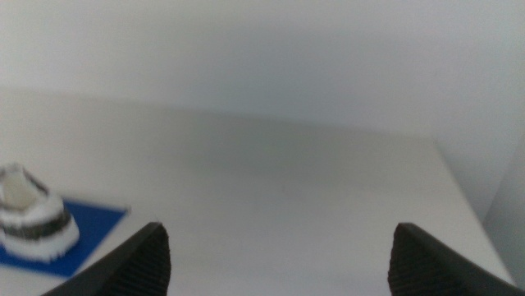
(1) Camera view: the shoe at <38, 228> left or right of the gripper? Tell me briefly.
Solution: Easy: left.
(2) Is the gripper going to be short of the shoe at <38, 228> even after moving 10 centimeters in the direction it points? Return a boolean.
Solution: true
